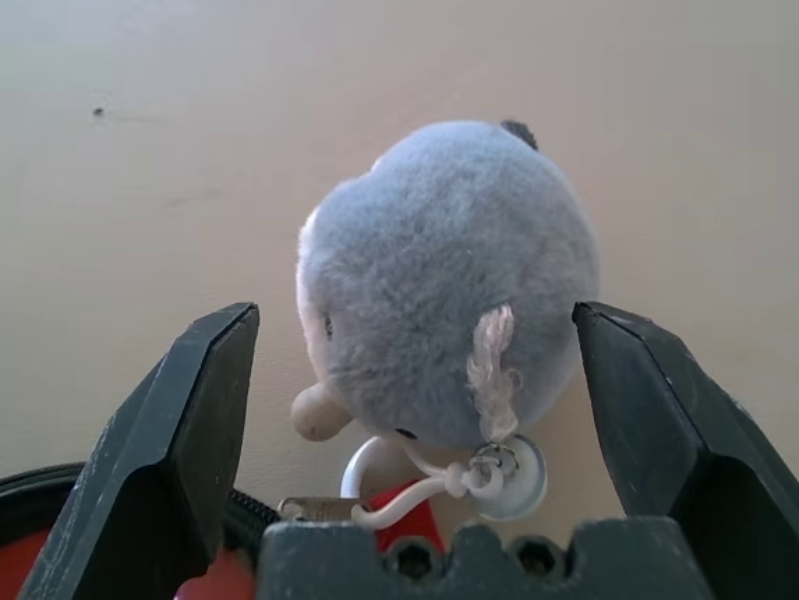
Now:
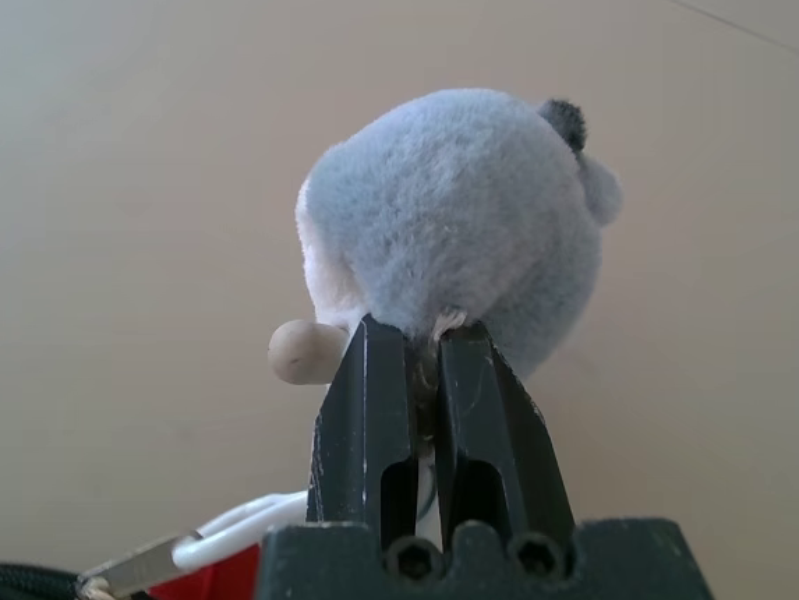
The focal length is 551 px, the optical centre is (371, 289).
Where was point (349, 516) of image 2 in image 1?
on the gripper
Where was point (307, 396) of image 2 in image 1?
[583, 450]
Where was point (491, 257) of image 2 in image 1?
moved
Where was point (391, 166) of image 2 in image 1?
moved
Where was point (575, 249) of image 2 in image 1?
moved
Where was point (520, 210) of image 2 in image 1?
moved
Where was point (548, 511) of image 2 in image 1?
on the gripper
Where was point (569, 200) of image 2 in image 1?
moved
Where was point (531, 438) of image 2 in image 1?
on the gripper
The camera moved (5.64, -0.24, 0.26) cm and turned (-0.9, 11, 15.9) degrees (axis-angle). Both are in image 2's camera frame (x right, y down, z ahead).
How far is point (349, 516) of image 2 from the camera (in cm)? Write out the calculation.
Match in image 1: it moves with the camera, so can't triangulate
Estimated depth ≈ 7.3 cm
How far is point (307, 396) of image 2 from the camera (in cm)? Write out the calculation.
Match in image 1: (583, 450)
Lens distortion: small
Without the rotation = (583, 450) rotated by (0.9, -11, -15.9) degrees = (501, 386)
Disparity in x = 501 − 307 = 194 px
Pixels from centre = 501 − 371 = 130 px
Depth = (focal length × move right − pixels from centre × move ahead) / disparity = (551 × 5.64 − 130 × 0.26) / 194 = (3107.64 − 33.8) / 194 = 3073.84 / 194 = 15.8 cm
